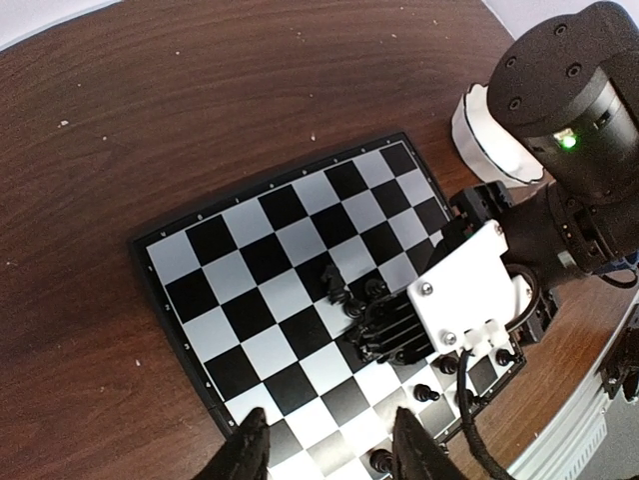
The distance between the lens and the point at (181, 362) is 8.6 inches.
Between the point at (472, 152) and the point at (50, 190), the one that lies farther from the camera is the point at (472, 152).
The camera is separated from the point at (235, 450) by 2.7 inches.
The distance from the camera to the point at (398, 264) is 11.2 inches.
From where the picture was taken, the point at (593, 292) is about 15.5 inches away.
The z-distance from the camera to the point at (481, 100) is 14.3 inches.
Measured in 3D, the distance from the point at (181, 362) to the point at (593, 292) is 21.0 inches.
